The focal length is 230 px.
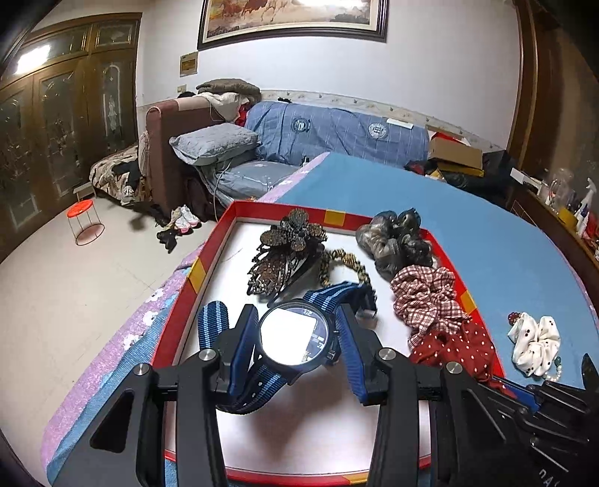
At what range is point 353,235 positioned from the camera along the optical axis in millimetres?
284

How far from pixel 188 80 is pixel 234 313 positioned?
292.8 centimetres

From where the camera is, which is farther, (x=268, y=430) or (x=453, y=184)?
(x=453, y=184)

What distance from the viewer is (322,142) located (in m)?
1.544

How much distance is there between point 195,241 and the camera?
4.943 ft

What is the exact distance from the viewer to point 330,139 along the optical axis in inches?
59.88

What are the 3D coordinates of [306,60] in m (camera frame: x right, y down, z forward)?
(0.074, -1.623, 1.469)

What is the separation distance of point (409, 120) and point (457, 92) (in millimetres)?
526

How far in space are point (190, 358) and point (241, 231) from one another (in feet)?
0.665

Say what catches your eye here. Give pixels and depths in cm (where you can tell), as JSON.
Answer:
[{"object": "watch", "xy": [294, 339], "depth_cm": 10.8}, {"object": "dark scrunchie", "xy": [396, 239], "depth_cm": 22.1}, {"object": "leopard band", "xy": [344, 262]}, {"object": "red-rimmed tray", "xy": [179, 299], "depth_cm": 14.7}, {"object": "beaded hair clip", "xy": [288, 247], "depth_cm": 18.9}, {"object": "plaid scrunchie", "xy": [427, 295], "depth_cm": 16.9}]

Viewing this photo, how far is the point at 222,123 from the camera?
64.25 inches

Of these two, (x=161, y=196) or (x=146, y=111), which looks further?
(x=146, y=111)

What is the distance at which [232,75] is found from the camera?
174.3 centimetres

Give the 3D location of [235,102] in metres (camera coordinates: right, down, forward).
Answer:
(-0.524, -1.258, 1.608)

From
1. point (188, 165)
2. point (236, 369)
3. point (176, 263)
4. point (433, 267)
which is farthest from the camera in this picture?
point (188, 165)

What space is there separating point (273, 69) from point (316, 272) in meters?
2.182

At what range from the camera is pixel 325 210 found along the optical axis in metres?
0.276

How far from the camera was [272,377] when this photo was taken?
99mm
